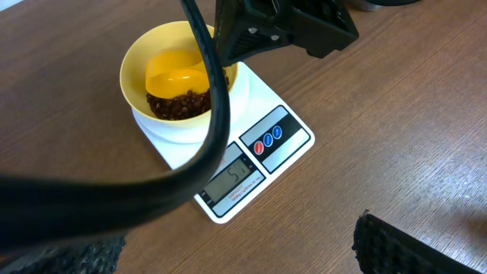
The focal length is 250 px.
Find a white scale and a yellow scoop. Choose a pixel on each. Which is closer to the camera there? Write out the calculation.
White scale: at (271, 139), depth: about 28.8 cm
Yellow scoop: at (176, 75), depth: about 22.9 cm
Comparison: 22.9 < 28.8
Answer: yellow scoop
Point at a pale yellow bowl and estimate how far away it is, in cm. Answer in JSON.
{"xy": [171, 35], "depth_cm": 27.3}
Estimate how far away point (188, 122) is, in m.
0.232
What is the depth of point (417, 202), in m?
0.280
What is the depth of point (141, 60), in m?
0.268
